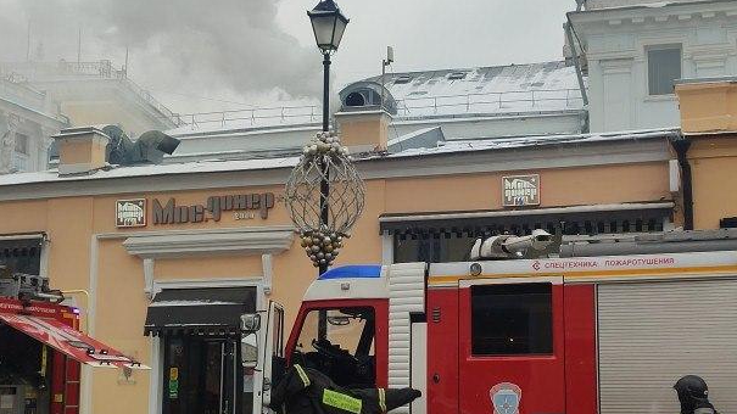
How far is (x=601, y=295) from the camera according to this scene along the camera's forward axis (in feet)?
28.2

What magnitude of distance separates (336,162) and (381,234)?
13.3 ft

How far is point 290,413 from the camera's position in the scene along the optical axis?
828cm

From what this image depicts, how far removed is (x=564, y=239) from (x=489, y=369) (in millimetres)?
1417

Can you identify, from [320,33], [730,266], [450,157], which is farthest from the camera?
[450,157]

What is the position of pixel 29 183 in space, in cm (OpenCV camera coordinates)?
(-631, -43, 1920)

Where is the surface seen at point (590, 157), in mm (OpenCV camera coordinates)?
(3464, -767, 15517)

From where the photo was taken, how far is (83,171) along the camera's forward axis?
19677mm

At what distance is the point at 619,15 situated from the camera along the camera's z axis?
2396 cm

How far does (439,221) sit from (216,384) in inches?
196

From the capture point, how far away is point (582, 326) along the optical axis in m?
8.59

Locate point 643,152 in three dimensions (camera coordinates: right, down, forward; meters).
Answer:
(4.24, -0.83, 15.25)

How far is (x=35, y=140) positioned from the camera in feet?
150

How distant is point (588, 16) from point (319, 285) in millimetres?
16205

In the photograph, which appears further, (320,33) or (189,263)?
(189,263)

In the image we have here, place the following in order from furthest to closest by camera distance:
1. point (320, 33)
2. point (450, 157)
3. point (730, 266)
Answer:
point (450, 157) > point (320, 33) > point (730, 266)

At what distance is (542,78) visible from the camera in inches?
1217

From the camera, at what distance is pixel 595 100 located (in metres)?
23.9

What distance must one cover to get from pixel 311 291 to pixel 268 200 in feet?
26.6

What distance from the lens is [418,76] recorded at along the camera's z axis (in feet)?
109

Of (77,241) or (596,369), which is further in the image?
(77,241)

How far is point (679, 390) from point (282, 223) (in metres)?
10.5

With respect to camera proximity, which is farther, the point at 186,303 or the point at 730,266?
the point at 186,303
